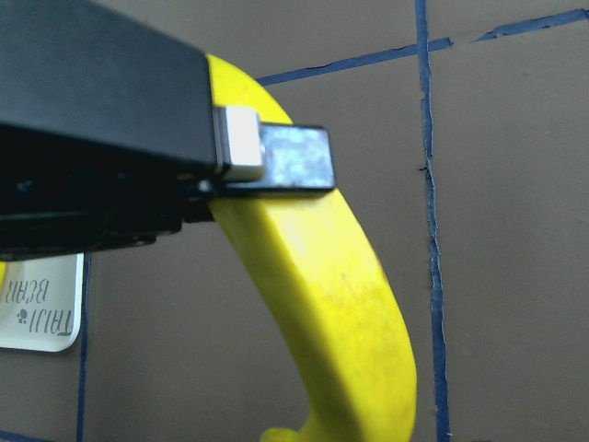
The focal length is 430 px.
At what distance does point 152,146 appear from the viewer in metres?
0.09

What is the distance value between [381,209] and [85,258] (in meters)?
0.36

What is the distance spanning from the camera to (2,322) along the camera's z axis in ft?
1.84

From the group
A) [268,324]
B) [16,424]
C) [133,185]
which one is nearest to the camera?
[133,185]

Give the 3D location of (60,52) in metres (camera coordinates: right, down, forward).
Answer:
(-0.045, -0.032, 0.081)

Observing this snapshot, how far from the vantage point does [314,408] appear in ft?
0.40

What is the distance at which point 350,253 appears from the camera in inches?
4.84

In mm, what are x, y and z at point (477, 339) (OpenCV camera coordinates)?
(145, 95, 339)

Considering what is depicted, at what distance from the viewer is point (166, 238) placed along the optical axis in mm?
471

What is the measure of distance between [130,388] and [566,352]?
421mm

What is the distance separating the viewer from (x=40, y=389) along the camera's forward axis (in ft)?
1.71

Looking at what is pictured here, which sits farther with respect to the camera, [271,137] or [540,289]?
[540,289]

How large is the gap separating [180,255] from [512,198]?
0.33 m

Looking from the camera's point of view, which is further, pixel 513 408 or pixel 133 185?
pixel 513 408

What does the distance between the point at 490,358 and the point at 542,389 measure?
0.130 feet

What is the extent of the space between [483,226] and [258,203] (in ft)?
0.94

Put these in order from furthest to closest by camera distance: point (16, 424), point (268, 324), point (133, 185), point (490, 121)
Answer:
1. point (16, 424)
2. point (268, 324)
3. point (490, 121)
4. point (133, 185)

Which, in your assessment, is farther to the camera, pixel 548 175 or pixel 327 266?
pixel 548 175

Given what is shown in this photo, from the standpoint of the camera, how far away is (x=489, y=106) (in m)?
0.36

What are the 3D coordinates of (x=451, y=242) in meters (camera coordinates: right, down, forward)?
(0.130, 0.019, 0.355)

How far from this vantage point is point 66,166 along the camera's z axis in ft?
0.30

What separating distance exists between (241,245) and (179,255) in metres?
0.36

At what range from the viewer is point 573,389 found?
31.0cm
